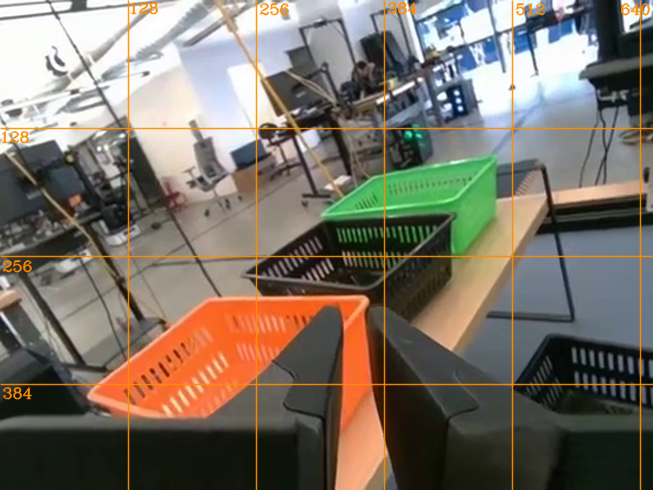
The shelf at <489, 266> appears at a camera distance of 0.36 meters.
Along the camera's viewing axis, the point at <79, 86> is 4.47 meters out.
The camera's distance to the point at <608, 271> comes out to 0.55 meters.
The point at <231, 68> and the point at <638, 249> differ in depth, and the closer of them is the point at <638, 249>.
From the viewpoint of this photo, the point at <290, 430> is 0.03 meters away.
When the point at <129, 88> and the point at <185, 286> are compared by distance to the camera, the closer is the point at <185, 286>.
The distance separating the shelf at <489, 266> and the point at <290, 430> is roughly 0.36 meters.
